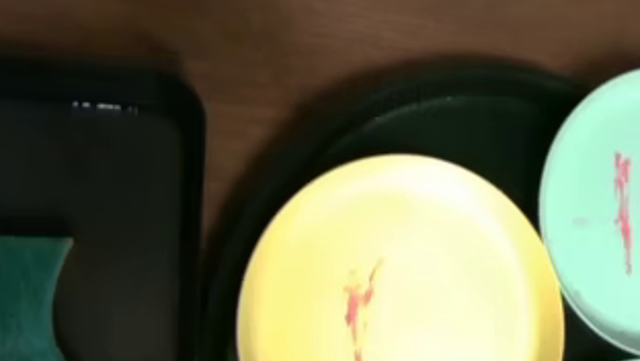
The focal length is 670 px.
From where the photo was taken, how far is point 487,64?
0.41 metres

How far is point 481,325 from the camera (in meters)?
0.38

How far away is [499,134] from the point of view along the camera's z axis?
1.359 feet

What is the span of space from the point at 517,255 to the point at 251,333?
0.16 meters

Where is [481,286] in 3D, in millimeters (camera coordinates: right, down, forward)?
(96, 63, 384)

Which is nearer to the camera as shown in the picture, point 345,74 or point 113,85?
point 113,85

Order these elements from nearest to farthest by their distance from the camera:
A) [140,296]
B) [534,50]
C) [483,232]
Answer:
1. [140,296]
2. [483,232]
3. [534,50]

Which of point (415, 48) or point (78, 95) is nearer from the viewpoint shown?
point (78, 95)

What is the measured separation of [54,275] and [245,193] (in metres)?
0.10

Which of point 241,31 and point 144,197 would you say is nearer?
point 144,197

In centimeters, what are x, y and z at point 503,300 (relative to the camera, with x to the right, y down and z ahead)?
(11.0, 7.2, 38.5)

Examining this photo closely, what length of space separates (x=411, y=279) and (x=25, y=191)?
0.652 feet

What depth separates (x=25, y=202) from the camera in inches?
13.72

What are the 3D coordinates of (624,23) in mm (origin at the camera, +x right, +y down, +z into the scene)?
(222, -116, 464)

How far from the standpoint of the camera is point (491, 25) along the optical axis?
43.5cm

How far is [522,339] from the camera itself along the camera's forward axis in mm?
379

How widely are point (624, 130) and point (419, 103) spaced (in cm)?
13.8

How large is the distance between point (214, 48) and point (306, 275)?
5.36 inches

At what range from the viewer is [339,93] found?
40.0 centimetres

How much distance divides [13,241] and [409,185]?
0.19m

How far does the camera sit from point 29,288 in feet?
1.03

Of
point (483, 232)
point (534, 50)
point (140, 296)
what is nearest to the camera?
point (140, 296)

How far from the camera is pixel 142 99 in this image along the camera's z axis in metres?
0.36
